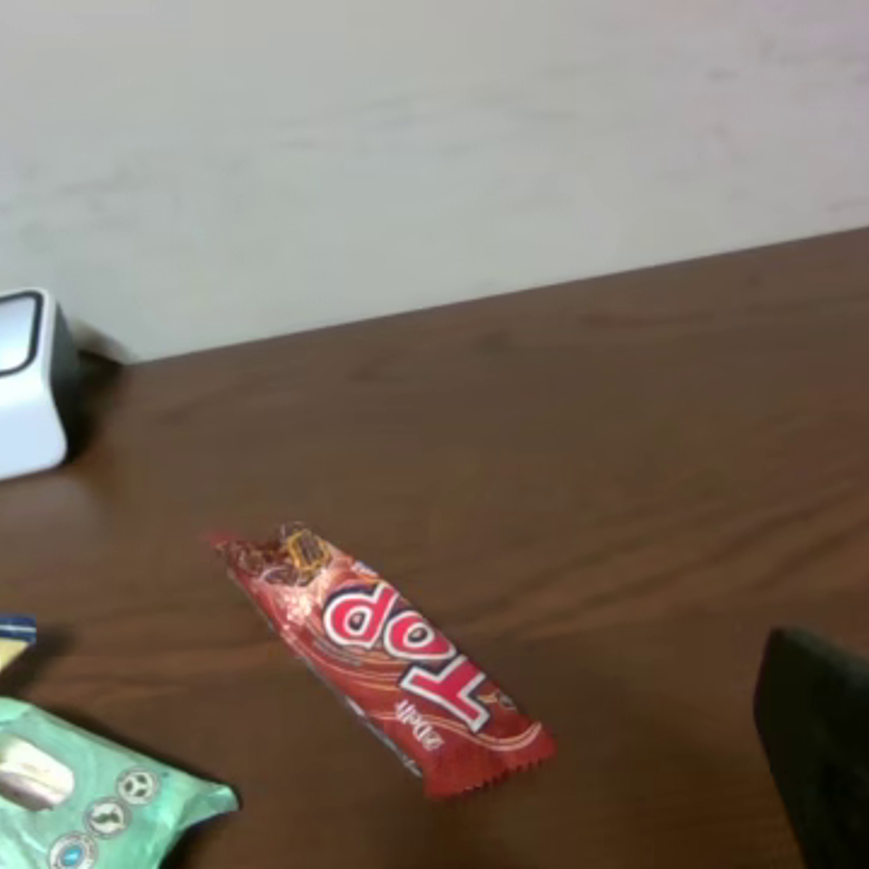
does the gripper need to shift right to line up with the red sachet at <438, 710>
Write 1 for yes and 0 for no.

1

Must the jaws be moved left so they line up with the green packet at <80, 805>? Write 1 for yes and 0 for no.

1

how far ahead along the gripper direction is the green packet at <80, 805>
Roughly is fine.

For the fingertips to be even with the green packet at <80, 805>, the arm must advance 11 centimetres.

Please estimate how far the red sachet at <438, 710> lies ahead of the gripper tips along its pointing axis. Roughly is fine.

The red sachet at <438, 710> lies ahead of the gripper tips, along the gripper axis, by 14 centimetres.

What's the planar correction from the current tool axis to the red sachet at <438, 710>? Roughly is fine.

The sideways and vertical offset from the gripper's axis to the red sachet at <438, 710> is 3 centimetres right and 13 centimetres down.

